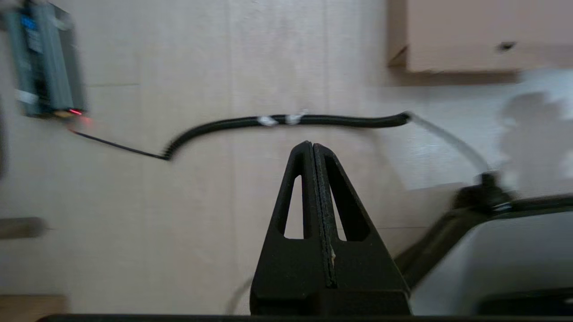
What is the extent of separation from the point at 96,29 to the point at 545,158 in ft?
3.353

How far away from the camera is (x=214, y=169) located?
2.180ft

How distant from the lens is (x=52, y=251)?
0.709 m

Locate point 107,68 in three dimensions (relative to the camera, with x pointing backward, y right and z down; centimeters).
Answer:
(-66.1, -41.1, -22.1)

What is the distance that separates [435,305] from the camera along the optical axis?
0.401 metres

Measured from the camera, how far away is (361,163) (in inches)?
25.10

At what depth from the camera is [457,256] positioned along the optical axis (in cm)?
38.0

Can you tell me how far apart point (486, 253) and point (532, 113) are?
0.405 meters

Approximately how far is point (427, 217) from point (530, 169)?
235 millimetres

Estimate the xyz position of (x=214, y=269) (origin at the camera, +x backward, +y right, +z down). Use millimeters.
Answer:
(-687, -171, 249)

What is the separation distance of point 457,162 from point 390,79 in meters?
0.228

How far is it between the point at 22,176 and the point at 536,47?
109.1 centimetres

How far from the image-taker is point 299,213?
0.653m

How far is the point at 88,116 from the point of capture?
676 mm

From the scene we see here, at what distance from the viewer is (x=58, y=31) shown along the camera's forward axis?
0.633 metres

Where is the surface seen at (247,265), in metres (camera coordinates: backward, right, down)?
(-0.681, -0.092, 0.237)

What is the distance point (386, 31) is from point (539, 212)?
0.434 metres

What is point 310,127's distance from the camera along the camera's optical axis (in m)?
0.642
